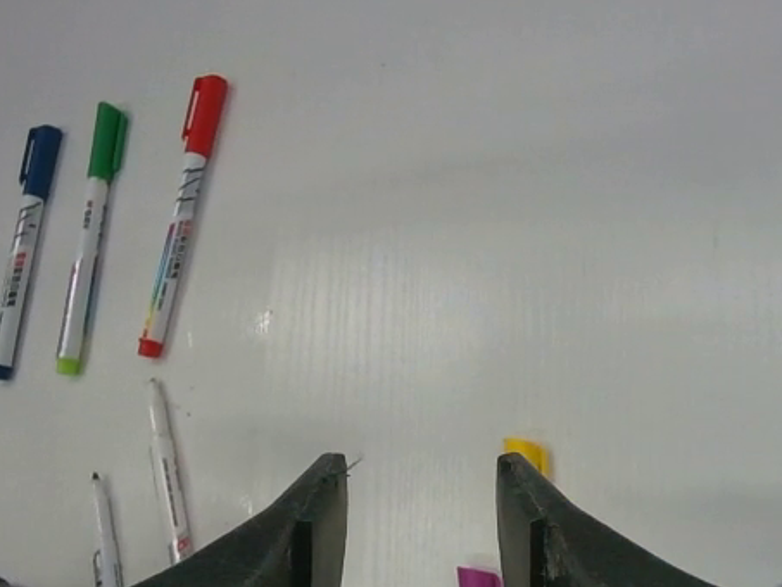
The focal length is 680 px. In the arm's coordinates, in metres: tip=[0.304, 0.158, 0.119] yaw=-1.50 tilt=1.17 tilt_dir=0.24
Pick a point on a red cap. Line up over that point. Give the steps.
Red cap: at (209, 88)
Spot straight below the gripper: (532, 504)
Offset right in the image ≈ -0.143 m
Offset up in the image ≈ 0.202 m
Image right, in the arm's axes = (cos(yaw), sin(yaw)) = (cos(-1.50), sin(-1.50)) = (0.071, -0.997)
Image up, in the arm's axes = (-sin(yaw), cos(yaw)) = (0.997, 0.071)
Move = offset right × image right + offset up × image up = -0.143 × (0.071, -0.997) + 0.202 × (0.997, 0.071) = (0.191, 0.157) m
New position = tip + move = (0.304, 0.158) + (0.191, 0.157) = (0.495, 0.315) m
Distance to move = √(0.191² + 0.157²) = 0.247 m
Lined up to begin with (within 0.02 m)? 0.247 ≥ 0.02, so no
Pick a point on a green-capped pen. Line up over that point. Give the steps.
Green-capped pen: at (109, 137)
Spot straight below the gripper: (532, 504)
Offset right in the image ≈ -0.206 m
Offset up in the image ≈ 0.193 m
Image right, in the arm's axes = (cos(yaw), sin(yaw)) = (cos(-1.50), sin(-1.50)) = (0.071, -0.997)
Image up, in the arm's axes = (-sin(yaw), cos(yaw)) = (0.997, 0.071)
Move = offset right × image right + offset up × image up = -0.206 × (0.071, -0.997) + 0.193 × (0.997, 0.071) = (0.178, 0.219) m
New position = tip + move = (0.304, 0.158) + (0.178, 0.219) = (0.482, 0.377) m
Distance to move = √(0.178² + 0.219²) = 0.282 m
Lined up to begin with (within 0.02 m)? 0.282 ≥ 0.02, so no
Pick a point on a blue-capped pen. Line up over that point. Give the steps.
Blue-capped pen: at (44, 140)
Spot straight below the gripper: (532, 504)
Offset right in the image ≈ -0.251 m
Offset up in the image ≈ 0.201 m
Image right, in the arm's axes = (cos(yaw), sin(yaw)) = (cos(-1.50), sin(-1.50)) = (0.071, -0.997)
Image up, in the arm's axes = (-sin(yaw), cos(yaw)) = (0.997, 0.071)
Move = offset right × image right + offset up × image up = -0.251 × (0.071, -0.997) + 0.201 × (0.997, 0.071) = (0.183, 0.265) m
New position = tip + move = (0.304, 0.158) + (0.183, 0.265) = (0.487, 0.423) m
Distance to move = √(0.183² + 0.265²) = 0.322 m
Lined up to begin with (within 0.02 m)? 0.322 ≥ 0.02, so no
